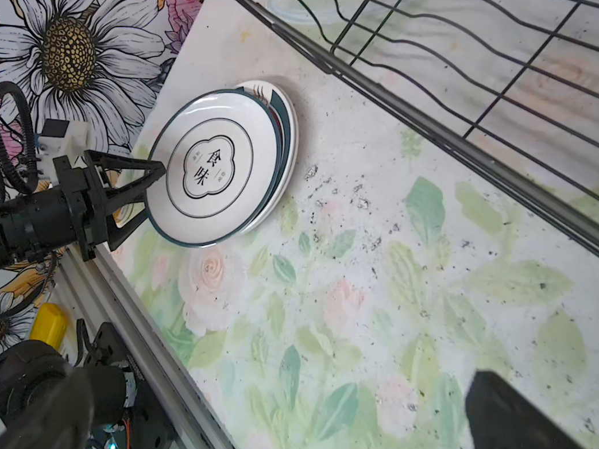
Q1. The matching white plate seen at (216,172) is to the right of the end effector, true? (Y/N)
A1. N

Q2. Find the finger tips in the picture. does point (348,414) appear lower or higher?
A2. lower

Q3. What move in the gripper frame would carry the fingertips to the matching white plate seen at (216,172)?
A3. 0.073 m to the left, 0.126 m down, 0.364 m forward

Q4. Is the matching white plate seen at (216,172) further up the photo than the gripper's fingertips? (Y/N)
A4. Y

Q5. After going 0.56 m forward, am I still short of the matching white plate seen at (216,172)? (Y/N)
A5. N

